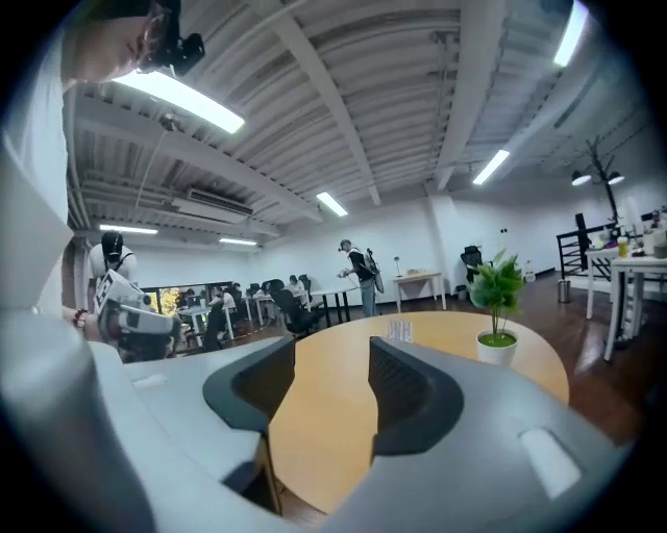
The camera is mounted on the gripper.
Which of the spot at pixel column 413, row 188 and the spot at pixel column 458, row 322 is at the greater distance from the camera?
Answer: The spot at pixel column 413, row 188
Tell me the distance from the viewpoint to the spot at pixel column 378, row 186. A rough figure will do.
Answer: Around 3.6 metres
1 metre — is the spot at pixel column 300, row 130 closer than that to the camera? (Y/N)
Answer: N
Hey, which is nearer the camera, the spot at pixel column 241, row 255 or the spot at pixel column 323, row 187?
Answer: The spot at pixel column 323, row 187
Along the viewing direction, how far away is the spot at pixel column 380, row 175? A rough figure will do.
Answer: Around 3.1 metres
